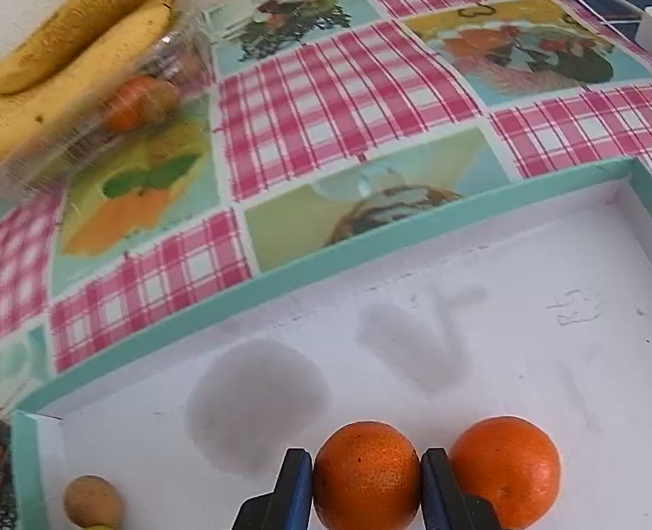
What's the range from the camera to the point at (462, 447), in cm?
11.0 cm from the camera.

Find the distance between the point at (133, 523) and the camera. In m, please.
0.145 m, roughly.

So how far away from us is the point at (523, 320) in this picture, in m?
About 0.144 m.

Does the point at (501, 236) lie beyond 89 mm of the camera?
yes

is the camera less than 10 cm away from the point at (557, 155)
no

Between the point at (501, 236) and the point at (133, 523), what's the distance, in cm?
Close to 19.0 cm.

